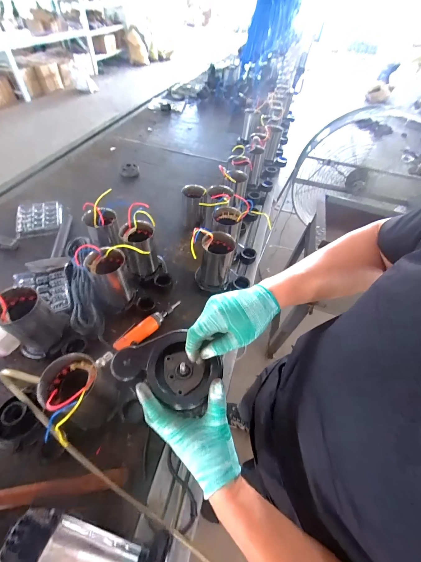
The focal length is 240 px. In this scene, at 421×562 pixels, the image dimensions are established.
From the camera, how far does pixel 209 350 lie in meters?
0.35

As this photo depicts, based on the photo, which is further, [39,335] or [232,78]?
[232,78]

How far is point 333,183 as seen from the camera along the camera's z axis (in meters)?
1.54

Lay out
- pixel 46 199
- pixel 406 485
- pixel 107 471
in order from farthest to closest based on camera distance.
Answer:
pixel 46 199, pixel 107 471, pixel 406 485

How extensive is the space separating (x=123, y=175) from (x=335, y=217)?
103.4 centimetres

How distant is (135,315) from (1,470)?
389mm

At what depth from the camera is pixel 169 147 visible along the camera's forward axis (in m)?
1.28

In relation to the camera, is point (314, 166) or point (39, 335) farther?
point (314, 166)

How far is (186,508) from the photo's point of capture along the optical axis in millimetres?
435

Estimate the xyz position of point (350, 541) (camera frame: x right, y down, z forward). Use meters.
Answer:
(0.150, 0.279, 0.258)

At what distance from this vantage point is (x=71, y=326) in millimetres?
587

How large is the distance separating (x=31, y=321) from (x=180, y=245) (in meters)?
0.51

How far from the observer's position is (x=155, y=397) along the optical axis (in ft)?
1.12

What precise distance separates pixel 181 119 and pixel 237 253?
4.106ft

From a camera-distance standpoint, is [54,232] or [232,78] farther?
[232,78]

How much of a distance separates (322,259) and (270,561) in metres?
0.38

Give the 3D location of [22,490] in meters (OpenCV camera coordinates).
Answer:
(-0.331, 0.370, 0.425)

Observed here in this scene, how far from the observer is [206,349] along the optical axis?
355mm

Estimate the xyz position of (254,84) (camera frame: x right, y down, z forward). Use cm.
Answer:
(35.4, -158.9, 194.6)

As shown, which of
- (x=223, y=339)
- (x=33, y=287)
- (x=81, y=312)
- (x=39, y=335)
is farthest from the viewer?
(x=33, y=287)

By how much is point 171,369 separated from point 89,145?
1.26 metres

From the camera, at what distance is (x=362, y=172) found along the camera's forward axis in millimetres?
1401

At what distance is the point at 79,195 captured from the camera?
1150 mm
